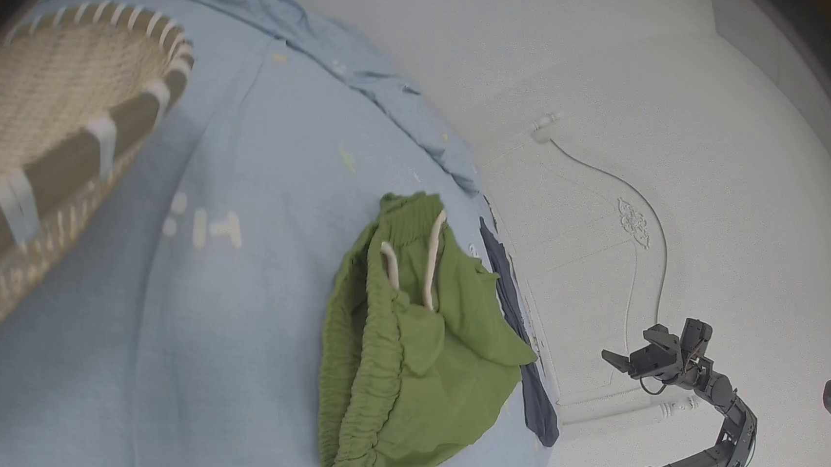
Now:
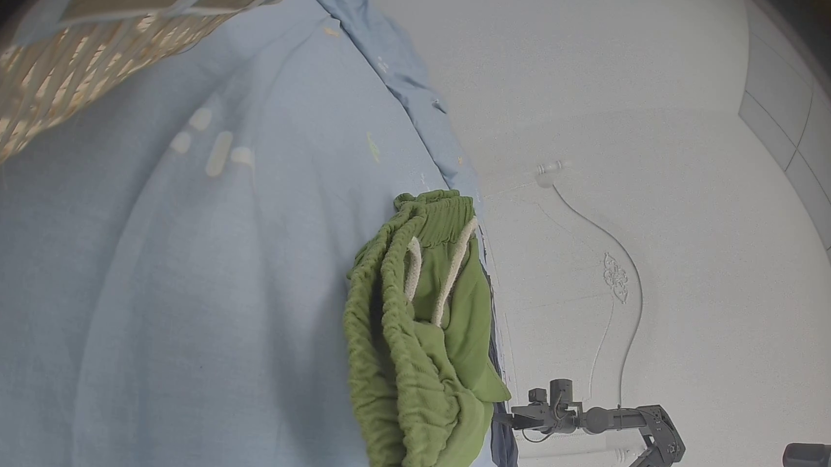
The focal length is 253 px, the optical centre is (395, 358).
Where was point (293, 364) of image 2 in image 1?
[292, 367]
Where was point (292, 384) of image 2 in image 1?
[293, 382]
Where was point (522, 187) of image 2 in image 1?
[520, 148]
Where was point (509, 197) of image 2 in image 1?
[509, 160]
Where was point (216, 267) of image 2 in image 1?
[220, 309]
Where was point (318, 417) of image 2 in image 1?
[320, 405]
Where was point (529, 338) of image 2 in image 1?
[555, 300]
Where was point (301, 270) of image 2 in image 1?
[288, 292]
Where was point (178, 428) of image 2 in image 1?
[211, 424]
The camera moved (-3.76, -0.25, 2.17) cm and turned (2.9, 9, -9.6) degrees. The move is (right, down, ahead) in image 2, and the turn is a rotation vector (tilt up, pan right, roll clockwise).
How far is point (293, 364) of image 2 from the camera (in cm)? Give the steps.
In image 1: (292, 367)
Lens distortion: small
Without the rotation = (292, 367) rotated by (-2.9, -9, 9.6) degrees = (241, 359)
Disparity in x = 241 - 293 = -52 px
Pixels from centre = 241 - 395 = -154 px
Depth = (focal length × move right - pixels from centre × move ahead) / disparity = (253 × (-3.76) - (-154) × 2.17) / (-52) = (-951.28 - (-334.18)) / (-52) = -617.1 / (-52) = 11.9 cm
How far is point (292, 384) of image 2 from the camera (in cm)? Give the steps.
In image 1: (293, 382)
Lens distortion: small
Without the rotation = (293, 382) rotated by (-2.9, -9, 9.6) degrees = (239, 375)
Disparity in x = 239 - 292 = -53 px
Pixels from centre = 239 - 395 = -156 px
Depth = (focal length × move right - pixels from centre × move ahead) / disparity = (253 × (-3.76) - (-156) × 2.17) / (-53) = (-951.28 - (-338.52)) / (-53) = -612.76 / (-53) = 11.6 cm
